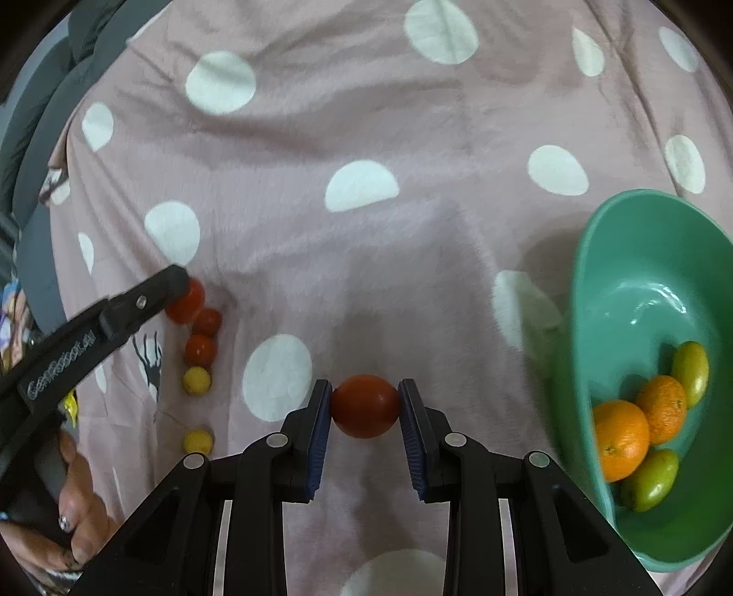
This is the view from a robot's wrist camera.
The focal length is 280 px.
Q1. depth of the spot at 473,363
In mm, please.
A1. 145 mm

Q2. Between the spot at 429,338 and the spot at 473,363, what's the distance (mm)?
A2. 34 mm

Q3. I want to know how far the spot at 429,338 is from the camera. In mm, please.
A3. 169 mm

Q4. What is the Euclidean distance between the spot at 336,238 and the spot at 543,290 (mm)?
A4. 157 mm

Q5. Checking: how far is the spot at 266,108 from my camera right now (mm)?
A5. 183 mm

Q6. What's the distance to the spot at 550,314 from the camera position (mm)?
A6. 151 mm

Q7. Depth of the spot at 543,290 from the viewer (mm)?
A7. 162 mm

